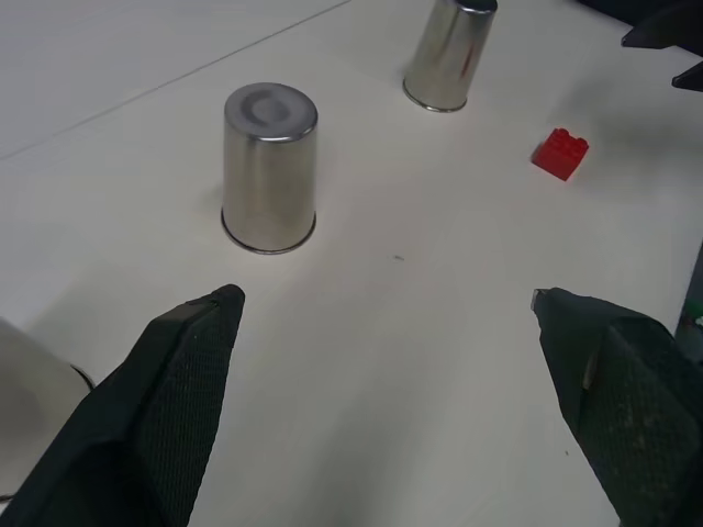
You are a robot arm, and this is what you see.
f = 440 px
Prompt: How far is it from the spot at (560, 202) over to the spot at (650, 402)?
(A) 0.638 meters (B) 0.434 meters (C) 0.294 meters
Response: (C)

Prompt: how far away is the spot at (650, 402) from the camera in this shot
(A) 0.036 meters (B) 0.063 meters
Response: (B)

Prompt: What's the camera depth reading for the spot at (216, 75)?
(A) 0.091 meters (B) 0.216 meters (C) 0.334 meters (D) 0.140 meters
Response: (C)

